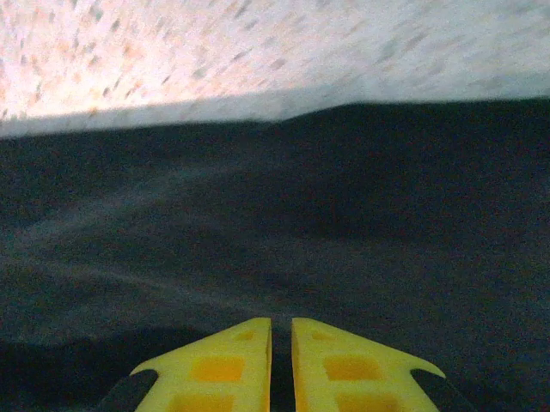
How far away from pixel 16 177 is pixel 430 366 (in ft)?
0.507

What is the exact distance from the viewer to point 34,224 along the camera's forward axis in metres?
0.135

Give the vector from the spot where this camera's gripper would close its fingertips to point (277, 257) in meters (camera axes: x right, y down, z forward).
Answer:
(-0.001, -0.016, 0.034)

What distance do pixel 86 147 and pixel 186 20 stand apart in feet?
0.197

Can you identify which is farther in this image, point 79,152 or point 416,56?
point 79,152

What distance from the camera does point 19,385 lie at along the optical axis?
0.149 meters

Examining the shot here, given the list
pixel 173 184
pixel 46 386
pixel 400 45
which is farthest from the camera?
pixel 46 386

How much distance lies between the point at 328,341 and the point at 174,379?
3.3 cm

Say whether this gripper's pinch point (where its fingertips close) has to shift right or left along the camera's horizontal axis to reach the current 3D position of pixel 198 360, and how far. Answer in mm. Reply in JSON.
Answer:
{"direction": "left", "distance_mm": 18}

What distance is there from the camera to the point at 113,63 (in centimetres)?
11.6

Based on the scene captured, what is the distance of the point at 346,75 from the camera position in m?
0.109

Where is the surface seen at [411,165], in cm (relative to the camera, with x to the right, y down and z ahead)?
(4.5, -1.5, 11.3)

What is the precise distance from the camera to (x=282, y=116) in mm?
115

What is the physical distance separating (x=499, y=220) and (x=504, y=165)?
0.74 inches

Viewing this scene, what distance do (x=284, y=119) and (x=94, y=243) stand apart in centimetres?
8.9

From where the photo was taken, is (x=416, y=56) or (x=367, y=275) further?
(x=367, y=275)

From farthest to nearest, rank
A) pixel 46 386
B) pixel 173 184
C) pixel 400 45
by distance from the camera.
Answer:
pixel 46 386, pixel 173 184, pixel 400 45

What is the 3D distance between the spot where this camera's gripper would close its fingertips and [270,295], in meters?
0.037

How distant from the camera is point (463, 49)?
0.102 m

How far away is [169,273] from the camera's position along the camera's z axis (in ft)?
0.429

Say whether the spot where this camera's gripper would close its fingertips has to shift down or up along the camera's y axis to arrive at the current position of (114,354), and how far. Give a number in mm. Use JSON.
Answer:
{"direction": "down", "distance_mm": 25}

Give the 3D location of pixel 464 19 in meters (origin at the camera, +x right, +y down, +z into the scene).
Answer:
(0.057, -0.057, 0.100)

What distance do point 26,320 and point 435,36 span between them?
0.187 m

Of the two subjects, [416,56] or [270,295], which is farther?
[270,295]

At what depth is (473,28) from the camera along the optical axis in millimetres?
101

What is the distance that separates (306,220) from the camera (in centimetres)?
12.2

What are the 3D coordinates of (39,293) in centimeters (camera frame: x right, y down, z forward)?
(-9.7, 3.5, 13.7)
